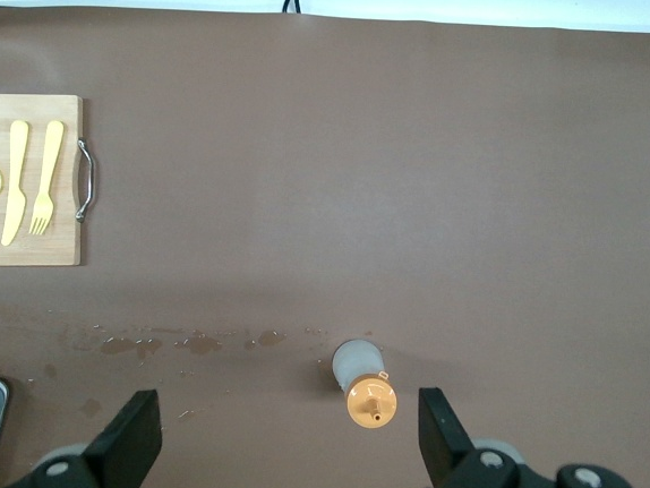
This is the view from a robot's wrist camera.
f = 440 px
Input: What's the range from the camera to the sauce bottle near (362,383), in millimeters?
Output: Roughly 461 mm.
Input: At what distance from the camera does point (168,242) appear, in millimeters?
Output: 618 mm.
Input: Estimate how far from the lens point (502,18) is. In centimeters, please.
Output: Estimated at 63.3 cm.
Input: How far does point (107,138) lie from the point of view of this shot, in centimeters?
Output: Close to 61.5 cm.
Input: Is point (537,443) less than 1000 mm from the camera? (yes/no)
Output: yes
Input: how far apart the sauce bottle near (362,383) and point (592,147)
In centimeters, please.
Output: Somewhere around 48.7 cm.
